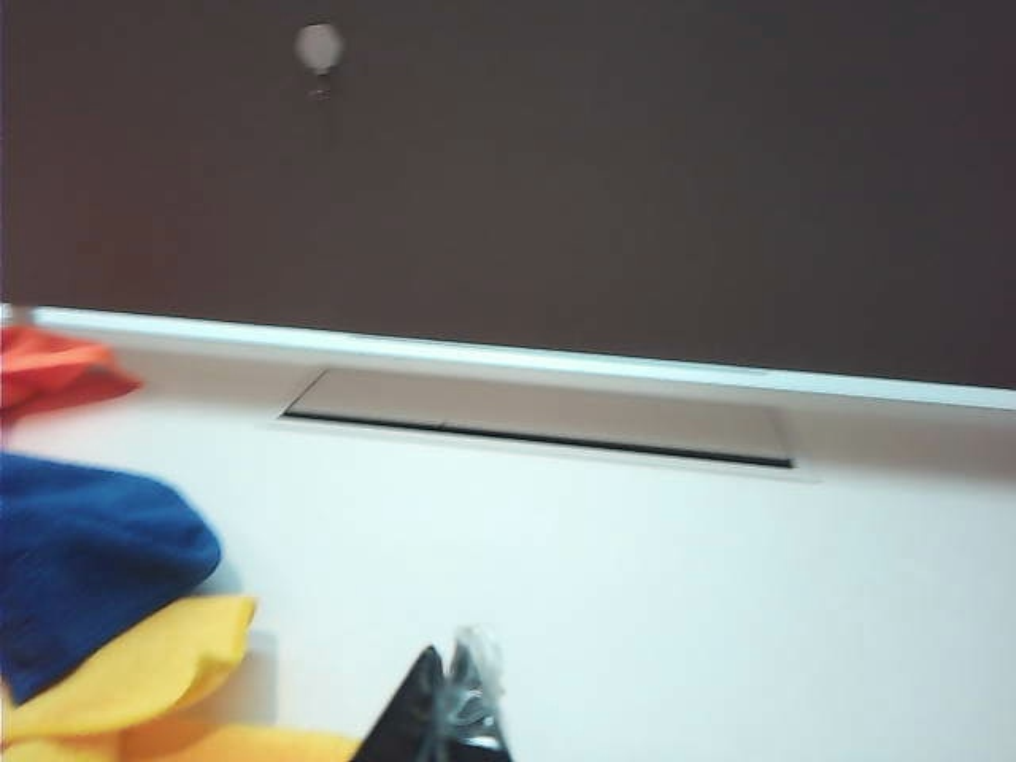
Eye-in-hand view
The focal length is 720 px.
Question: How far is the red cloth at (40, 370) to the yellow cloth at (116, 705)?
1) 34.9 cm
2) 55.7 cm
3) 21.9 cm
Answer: 1) 34.9 cm

